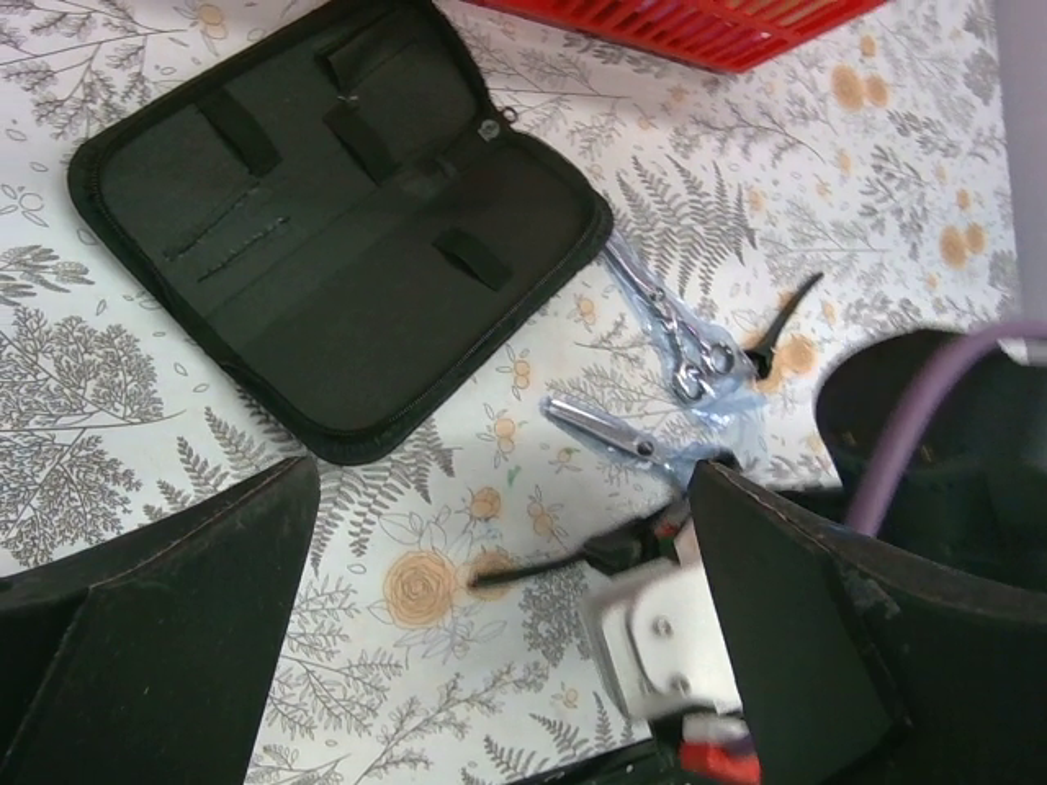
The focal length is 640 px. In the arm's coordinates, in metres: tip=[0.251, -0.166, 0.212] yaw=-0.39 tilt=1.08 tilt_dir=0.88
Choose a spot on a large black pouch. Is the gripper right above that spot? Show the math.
Large black pouch: pixel (332, 208)
Going straight down, the gripper lands at: (321, 477)
Error right in the image ~ -0.003 m
Error up in the image ~ 0.136 m
Image right, in the arm's axes = (cos(yaw), sin(yaw)) = (cos(-0.39), sin(-0.39)) = (0.925, -0.380)
Image up, in the arm's axes = (-sin(yaw), cos(yaw)) = (0.380, 0.925)
Move = error right * image right + error up * image up = -0.003 * (0.925, -0.380) + 0.136 * (0.380, 0.925) = (0.049, 0.127) m
New position = tip + move = (0.251, -0.166) + (0.049, 0.127) = (0.300, -0.039) m
Length of the move = sqrt(0.049**2 + 0.127**2) = 0.136 m
Lined up (within 0.02 m)? 0.136 >= 0.02, so no
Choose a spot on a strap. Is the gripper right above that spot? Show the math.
Strap: pixel (234, 123)
Going straight down, the gripper lands at: (321, 477)
Error right in the image ~ -0.052 m
Error up in the image ~ 0.164 m
Image right, in the arm's axes = (cos(yaw), sin(yaw)) = (cos(-0.39), sin(-0.39)) = (0.925, -0.380)
Image up, in the arm's axes = (-sin(yaw), cos(yaw)) = (0.380, 0.925)
Move = error right * image right + error up * image up = -0.052 * (0.925, -0.380) + 0.164 * (0.380, 0.925) = (0.014, 0.171) m
New position = tip + move = (0.251, -0.166) + (0.014, 0.171) = (0.265, 0.005) m
Length of the move = sqrt(0.014**2 + 0.171**2) = 0.172 m
Lined up (within 0.02 m)? 0.172 >= 0.02, so no
